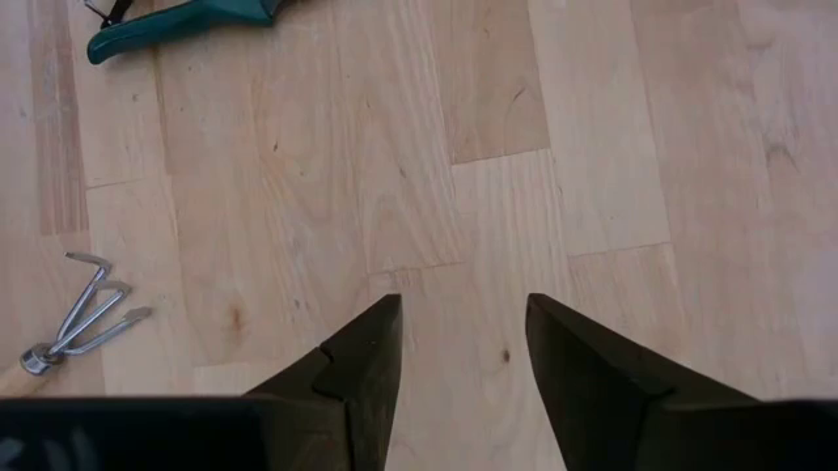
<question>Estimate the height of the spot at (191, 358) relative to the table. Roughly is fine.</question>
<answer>0.00 m</answer>
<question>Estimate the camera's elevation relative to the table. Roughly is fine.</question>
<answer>0.20 m</answer>
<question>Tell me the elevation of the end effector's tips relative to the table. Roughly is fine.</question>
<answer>0.09 m</answer>
